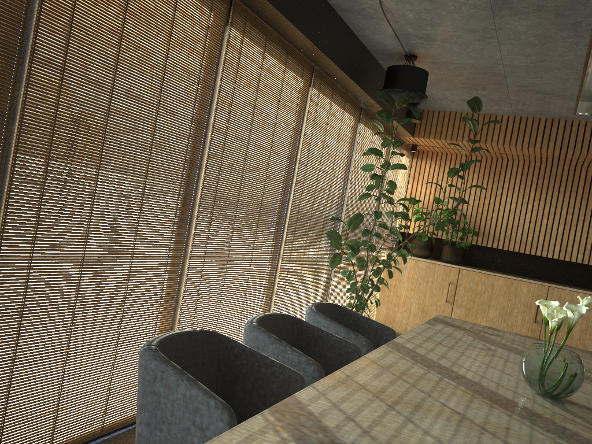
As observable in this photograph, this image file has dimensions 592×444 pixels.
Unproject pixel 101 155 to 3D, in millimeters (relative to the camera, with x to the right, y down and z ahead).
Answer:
(-1080, -371, 2847)

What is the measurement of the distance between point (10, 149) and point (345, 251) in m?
4.72

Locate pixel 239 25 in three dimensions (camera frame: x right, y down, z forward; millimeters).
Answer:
(-420, -1453, 3783)

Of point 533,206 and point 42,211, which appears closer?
point 42,211

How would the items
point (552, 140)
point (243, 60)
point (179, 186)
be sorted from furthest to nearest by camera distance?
point (552, 140)
point (243, 60)
point (179, 186)

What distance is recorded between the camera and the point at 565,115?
667 centimetres

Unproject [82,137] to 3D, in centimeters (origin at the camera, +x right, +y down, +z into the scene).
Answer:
(-113, -45, 272)

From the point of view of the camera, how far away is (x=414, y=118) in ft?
23.6

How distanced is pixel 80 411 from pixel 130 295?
28.6 inches

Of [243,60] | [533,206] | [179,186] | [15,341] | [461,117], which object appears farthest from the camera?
[533,206]

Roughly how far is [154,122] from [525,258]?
22.5ft

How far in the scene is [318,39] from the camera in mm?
4438

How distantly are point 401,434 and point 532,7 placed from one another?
3521 millimetres

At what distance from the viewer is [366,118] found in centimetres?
653

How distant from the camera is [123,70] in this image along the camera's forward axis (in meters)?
2.89

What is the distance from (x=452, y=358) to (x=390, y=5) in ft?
9.64

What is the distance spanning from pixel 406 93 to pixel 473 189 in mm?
3614

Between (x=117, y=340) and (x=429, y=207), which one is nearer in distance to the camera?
(x=117, y=340)

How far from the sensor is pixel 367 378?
2.36 meters

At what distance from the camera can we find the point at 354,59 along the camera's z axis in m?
5.21

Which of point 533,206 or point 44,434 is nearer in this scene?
point 44,434

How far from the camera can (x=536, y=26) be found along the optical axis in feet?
14.0

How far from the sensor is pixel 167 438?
84.7 inches
